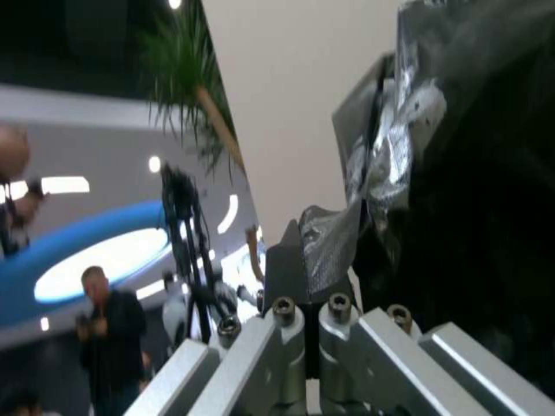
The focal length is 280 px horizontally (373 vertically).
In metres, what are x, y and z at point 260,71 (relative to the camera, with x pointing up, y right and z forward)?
(0.290, -0.046, 0.779)

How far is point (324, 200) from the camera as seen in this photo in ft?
2.01

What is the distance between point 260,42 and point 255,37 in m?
0.03

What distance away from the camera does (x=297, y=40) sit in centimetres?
64.9

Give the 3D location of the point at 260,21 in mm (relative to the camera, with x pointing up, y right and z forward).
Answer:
(386, -45, 759)

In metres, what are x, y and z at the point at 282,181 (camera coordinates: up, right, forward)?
(0.058, 0.014, 0.735)

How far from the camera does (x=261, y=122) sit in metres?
0.79

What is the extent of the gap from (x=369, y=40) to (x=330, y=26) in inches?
4.12

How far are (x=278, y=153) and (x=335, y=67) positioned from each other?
234 mm

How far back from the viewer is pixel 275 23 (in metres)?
0.71

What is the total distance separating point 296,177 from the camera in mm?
688

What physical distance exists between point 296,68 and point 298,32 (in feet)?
0.19

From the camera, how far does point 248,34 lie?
31.97 inches

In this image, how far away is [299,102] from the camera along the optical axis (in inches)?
25.95

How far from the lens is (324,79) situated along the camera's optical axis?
591 mm

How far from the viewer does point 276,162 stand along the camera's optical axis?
74.9 cm

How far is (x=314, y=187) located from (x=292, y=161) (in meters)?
0.09
